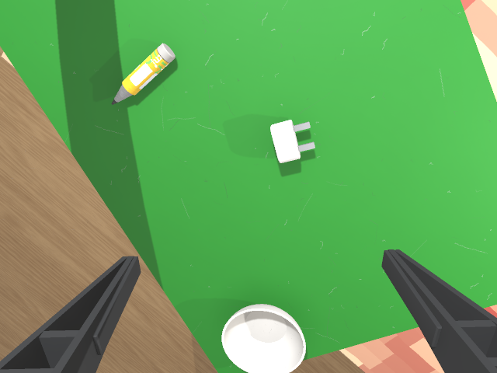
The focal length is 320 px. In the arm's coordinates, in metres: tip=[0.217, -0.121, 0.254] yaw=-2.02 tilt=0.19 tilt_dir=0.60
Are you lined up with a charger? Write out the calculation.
Charger: pixel (289, 141)
Spot straight below the gripper: (291, 129)
Gap right in the picture ≈ -0.003 m
Gap up in the picture ≈ -0.012 m
Picture right, in the arm's axes = (cos(yaw), sin(yaw)) = (cos(-2.02), sin(-2.02)) = (-0.434, -0.901)
Picture up, in the arm's axes = (-sin(yaw), cos(yaw)) = (0.901, -0.434)
Move = gap right × picture right + gap up × picture up = -0.003 × (-0.434, -0.901) + (-0.012) × (0.901, -0.434) = (-0.010, 0.008) m
New position = tip + move = (0.217, -0.121) + (-0.010, 0.008) = (0.207, -0.113) m
Length of the move = √((-0.010)² + 0.008²) = 0.013 m
Lined up (within 0.02 m)? 0.013 < 0.02, so yes
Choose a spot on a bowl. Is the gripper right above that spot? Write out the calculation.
Bowl: pixel (263, 339)
Spot straight below the gripper: (291, 129)
Gap right in the picture ≈ -0.033 m
Gap up in the picture ≈ -0.291 m
Picture right, in the arm's axes = (cos(yaw), sin(yaw)) = (cos(-2.02), sin(-2.02)) = (-0.434, -0.901)
Picture up, in the arm's axes = (-sin(yaw), cos(yaw)) = (0.901, -0.434)
Move = gap right × picture right + gap up × picture up = -0.033 × (-0.434, -0.901) + (-0.291) × (0.901, -0.434) = (-0.248, 0.156) m
New position = tip + move = (0.217, -0.121) + (-0.248, 0.156) = (-0.031, 0.035) m
Length of the move = √((-0.248)² + 0.156²) = 0.293 m
Lined up (within 0.02 m)? 0.293 ≥ 0.02, so no
